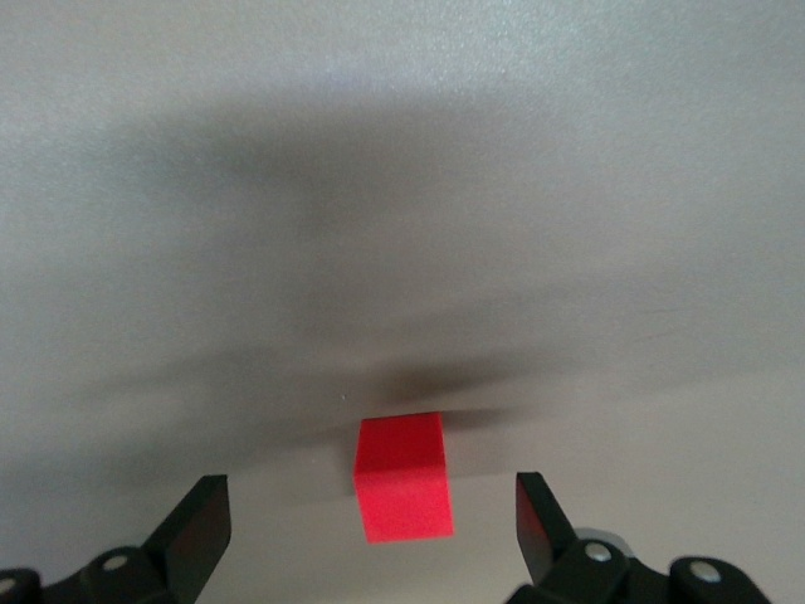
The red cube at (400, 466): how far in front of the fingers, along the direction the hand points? 19 mm
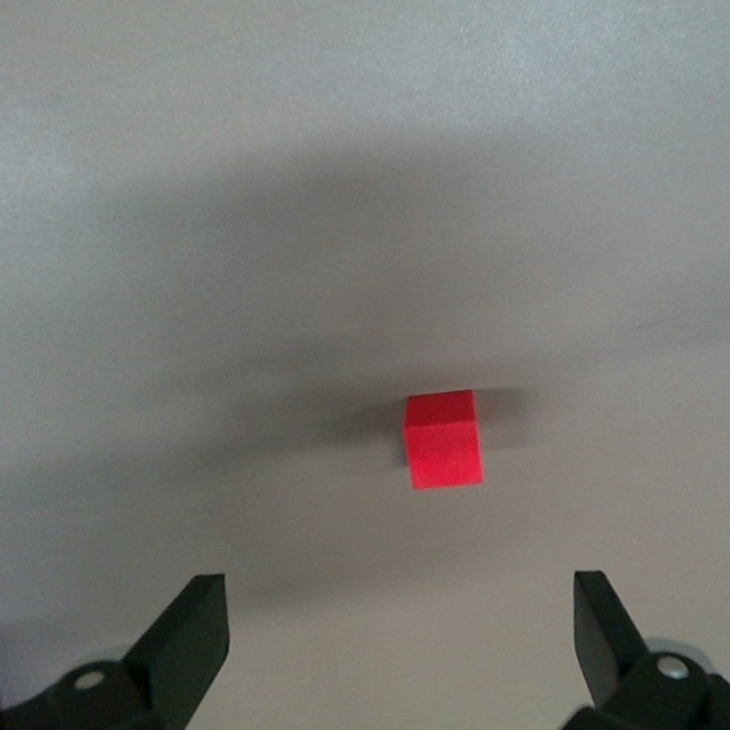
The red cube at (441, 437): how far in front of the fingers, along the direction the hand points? 120 mm
